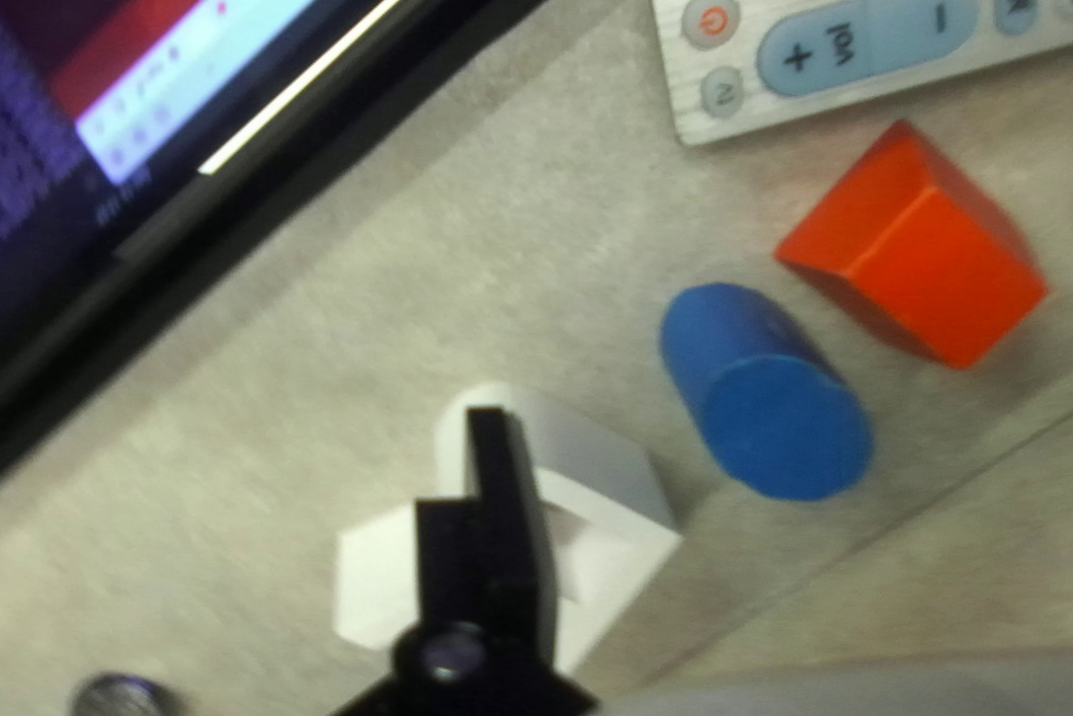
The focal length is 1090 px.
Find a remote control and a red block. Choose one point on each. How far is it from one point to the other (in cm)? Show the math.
Remote control: at (865, 27), depth ≈ 21.3 cm
Red block: at (917, 249), depth ≈ 22.7 cm
Gap across the image ≈ 4.4 cm
Depth gap = 22.7 − 21.3 = 1.4 cm
Total distance = √(gap across the image² + depth gap²) = √(4.4² + 1.4²) = 4.6 cm
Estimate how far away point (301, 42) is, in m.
0.22
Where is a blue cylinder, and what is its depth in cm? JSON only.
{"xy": [787, 413], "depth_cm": 23.5}
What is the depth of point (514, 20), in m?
0.23
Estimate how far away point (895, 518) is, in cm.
30.1
